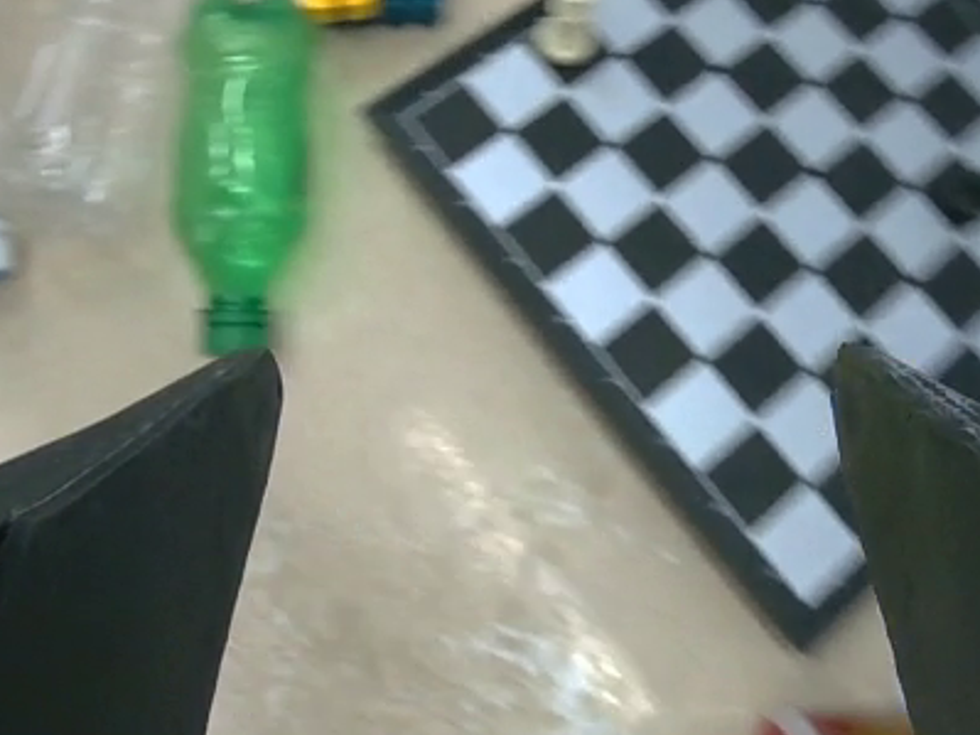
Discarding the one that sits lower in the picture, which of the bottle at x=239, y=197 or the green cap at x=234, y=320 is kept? the bottle
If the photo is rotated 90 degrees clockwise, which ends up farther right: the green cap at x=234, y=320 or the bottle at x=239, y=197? the bottle
